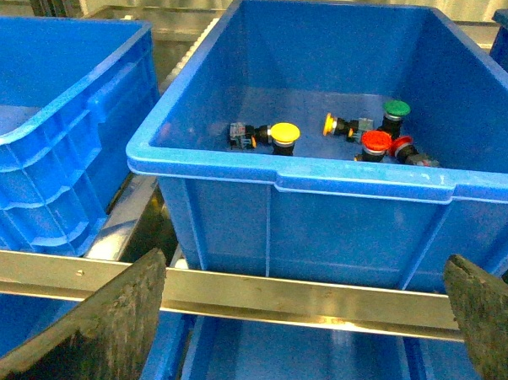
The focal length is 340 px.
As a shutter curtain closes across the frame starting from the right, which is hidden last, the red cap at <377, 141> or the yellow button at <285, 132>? the yellow button
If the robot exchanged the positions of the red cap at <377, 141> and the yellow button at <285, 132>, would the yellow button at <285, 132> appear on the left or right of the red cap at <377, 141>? right
